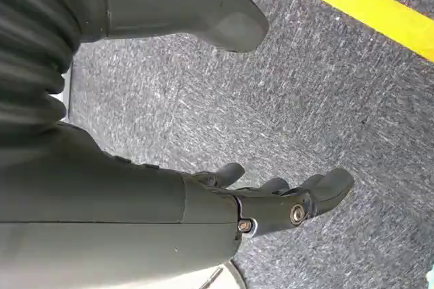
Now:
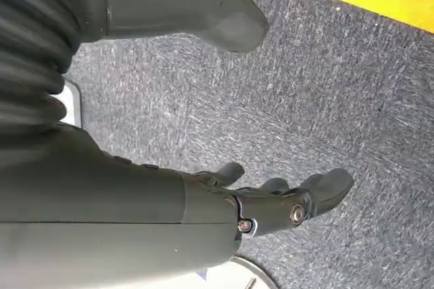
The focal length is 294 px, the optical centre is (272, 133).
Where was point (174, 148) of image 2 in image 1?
[159, 130]
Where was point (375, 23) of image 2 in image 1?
[371, 38]
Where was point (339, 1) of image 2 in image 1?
[340, 11]
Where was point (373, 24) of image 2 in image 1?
[368, 39]
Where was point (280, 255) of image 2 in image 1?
[250, 249]
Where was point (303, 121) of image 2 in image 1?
[289, 122]
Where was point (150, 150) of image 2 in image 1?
[135, 128]
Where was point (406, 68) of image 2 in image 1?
[394, 86]
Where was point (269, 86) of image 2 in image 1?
[260, 83]
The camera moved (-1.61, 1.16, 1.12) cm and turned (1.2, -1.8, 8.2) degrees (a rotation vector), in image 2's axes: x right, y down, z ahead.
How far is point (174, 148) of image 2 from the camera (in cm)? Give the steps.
Same point in image 1: (159, 130)
Lens distortion: small
With the camera's turn undone = (159, 130) rotated by (-1.2, 1.8, -8.2) degrees = (171, 151)
Shift in x = 171 − 174 = -3 px, too small to triangulate
Depth by eye ≈ 104.2 cm
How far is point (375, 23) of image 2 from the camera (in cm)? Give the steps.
Same point in image 1: (371, 38)
Lens distortion: small
With the camera's turn undone = (371, 38) rotated by (-1.2, 1.8, -8.2) degrees = (366, 30)
Shift in x = 366 − 375 = -9 px, too small to triangulate
Depth by eye ≈ 59.8 cm
